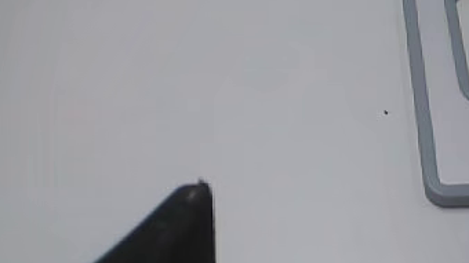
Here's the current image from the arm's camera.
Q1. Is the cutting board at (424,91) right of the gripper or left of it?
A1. right

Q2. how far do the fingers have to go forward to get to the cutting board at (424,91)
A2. around 27.5 centimeters

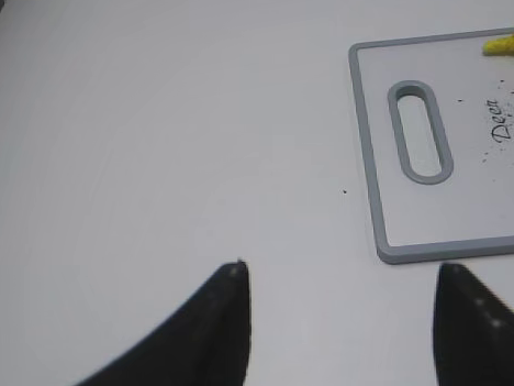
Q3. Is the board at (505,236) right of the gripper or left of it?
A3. right

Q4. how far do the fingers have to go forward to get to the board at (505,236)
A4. around 22.8 centimeters

